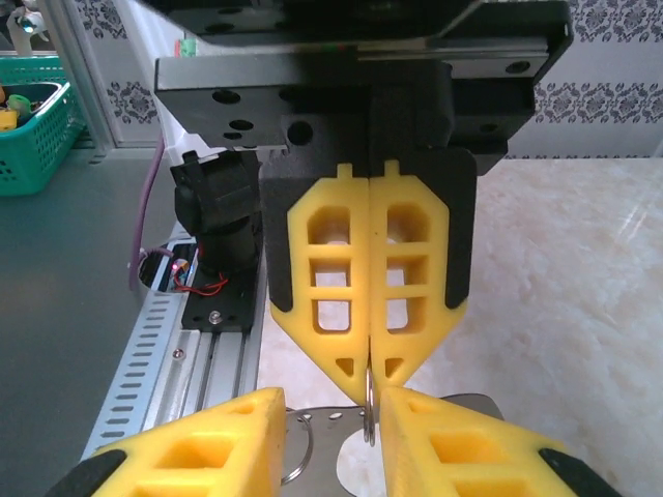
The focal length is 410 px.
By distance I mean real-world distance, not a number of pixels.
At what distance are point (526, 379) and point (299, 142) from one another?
35.9 cm

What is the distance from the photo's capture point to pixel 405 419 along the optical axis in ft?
0.240

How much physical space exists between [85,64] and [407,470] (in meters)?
0.731

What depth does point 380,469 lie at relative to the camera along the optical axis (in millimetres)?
311

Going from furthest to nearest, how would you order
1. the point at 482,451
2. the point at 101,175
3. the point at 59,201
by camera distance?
the point at 101,175 > the point at 59,201 > the point at 482,451

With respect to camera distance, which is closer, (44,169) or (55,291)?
(55,291)

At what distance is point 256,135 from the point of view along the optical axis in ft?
0.394

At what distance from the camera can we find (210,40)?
0.302 ft

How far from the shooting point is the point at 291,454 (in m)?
0.318

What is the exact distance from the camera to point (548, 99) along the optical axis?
69.4 centimetres

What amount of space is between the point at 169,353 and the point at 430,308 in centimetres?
34.4

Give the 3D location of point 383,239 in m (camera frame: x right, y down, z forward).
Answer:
(0.013, -0.003, 0.099)

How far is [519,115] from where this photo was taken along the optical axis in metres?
0.116

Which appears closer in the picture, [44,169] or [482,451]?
[482,451]

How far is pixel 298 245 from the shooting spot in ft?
0.325

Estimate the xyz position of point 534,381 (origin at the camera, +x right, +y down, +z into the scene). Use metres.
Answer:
(0.185, 0.118, 0.370)

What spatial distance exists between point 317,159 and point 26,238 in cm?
55.7
